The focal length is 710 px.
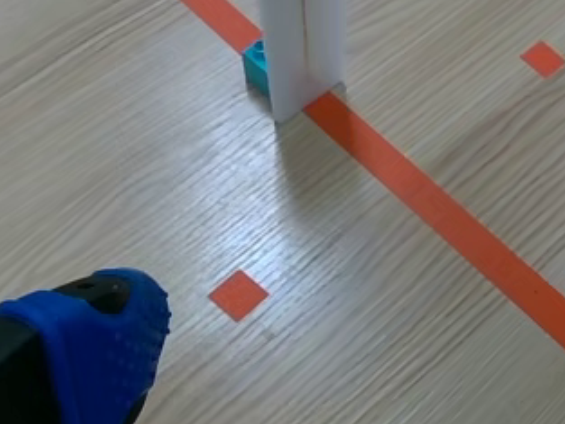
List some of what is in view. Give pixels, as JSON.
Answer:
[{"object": "blue brick", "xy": [257, 64]}]

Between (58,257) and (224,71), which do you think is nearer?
(58,257)

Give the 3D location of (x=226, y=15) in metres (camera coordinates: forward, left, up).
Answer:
(0.416, 0.031, 0.111)

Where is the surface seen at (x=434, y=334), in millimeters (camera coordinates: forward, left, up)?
(315, -69, -56)

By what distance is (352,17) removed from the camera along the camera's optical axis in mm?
412

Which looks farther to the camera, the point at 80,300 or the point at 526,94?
the point at 526,94

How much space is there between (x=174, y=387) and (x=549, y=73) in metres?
0.259

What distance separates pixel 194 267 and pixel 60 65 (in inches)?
5.76

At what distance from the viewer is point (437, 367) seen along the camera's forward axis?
308mm

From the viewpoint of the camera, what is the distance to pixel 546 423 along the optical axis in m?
0.292

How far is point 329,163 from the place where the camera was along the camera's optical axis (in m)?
0.364

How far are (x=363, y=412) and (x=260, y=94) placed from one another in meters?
0.178

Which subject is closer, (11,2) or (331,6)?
(331,6)

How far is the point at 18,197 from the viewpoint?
364 mm

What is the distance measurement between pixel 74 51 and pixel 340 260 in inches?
7.59

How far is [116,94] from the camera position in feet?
1.287

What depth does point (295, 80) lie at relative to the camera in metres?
0.359

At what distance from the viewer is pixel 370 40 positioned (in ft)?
1.321
